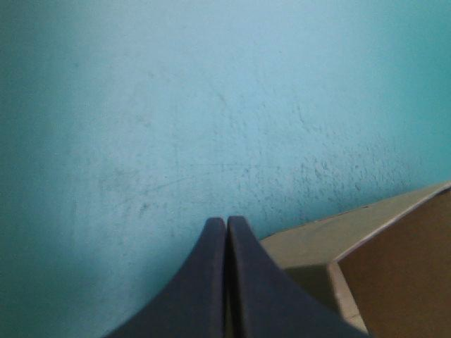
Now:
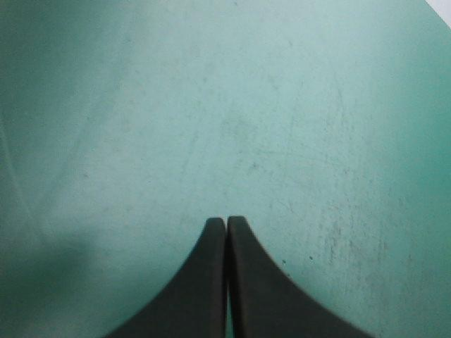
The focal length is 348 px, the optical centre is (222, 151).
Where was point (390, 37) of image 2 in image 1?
[269, 15]
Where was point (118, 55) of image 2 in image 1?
out of view
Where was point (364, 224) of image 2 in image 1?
[279, 210]
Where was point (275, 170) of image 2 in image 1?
[168, 201]
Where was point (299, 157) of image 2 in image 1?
[191, 178]
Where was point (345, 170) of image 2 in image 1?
[246, 168]
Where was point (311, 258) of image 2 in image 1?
hidden
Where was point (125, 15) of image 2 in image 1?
out of view
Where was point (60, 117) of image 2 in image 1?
out of view
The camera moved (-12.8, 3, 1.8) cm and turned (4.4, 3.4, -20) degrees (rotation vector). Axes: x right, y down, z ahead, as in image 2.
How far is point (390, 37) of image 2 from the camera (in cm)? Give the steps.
Match in image 1: (269, 15)
Lens distortion: small
With the camera's turn undone = (269, 15) rotated by (-4.4, -3.4, 20) degrees = (285, 65)
Disparity in x = 285 - 390 = -105 px
Pixels from centre = 285 - 222 = 63 px
Depth = (focal length * move right - pixels from centre * move ahead) / disparity = (348 * (-12.8) - 63 * 1.8) / (-105) = (-4454.4 - 113.4) / (-105) = -4567.8 / (-105) = 43.5 cm
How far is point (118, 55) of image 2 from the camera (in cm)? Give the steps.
Match in image 1: out of view, so can't triangulate
Depth: about 23.5 cm
